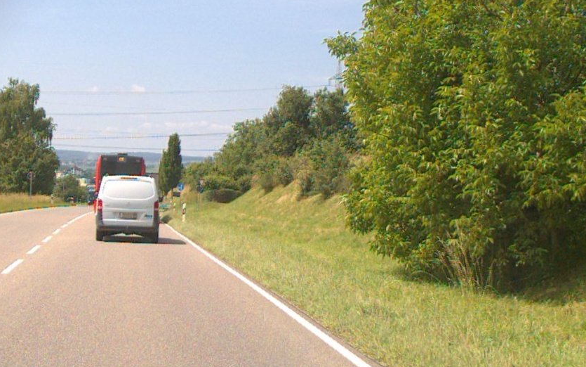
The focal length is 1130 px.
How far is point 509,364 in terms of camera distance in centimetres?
918

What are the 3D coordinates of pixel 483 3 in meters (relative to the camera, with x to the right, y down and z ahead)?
(3.49, -3.17, 21.54)

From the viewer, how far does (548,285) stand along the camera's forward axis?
20.0 metres

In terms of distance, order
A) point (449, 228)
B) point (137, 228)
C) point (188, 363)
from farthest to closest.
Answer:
point (137, 228) > point (449, 228) > point (188, 363)

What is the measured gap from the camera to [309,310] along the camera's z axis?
563 inches

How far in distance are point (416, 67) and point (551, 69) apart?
2.43 meters

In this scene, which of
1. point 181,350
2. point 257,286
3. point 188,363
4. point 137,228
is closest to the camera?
point 188,363

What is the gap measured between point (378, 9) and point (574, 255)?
5.56 meters

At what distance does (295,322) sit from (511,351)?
13.2 ft

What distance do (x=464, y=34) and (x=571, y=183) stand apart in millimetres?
3780

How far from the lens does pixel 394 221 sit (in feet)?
68.8

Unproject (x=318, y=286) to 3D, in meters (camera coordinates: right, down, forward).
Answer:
(0.35, 1.39, 16.20)

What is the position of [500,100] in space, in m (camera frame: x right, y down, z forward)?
(3.29, -1.26, 18.72)

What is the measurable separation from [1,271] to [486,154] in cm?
843

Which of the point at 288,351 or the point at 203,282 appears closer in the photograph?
the point at 288,351

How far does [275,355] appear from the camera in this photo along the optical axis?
34.6ft

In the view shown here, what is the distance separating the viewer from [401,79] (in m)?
19.8

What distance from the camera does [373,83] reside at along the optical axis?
20.1m

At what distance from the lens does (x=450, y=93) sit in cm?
1921

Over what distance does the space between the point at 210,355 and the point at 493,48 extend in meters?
10.4

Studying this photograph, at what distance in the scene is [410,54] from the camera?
20.0 m

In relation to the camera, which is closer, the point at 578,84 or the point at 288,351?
the point at 288,351

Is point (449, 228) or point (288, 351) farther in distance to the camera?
point (449, 228)
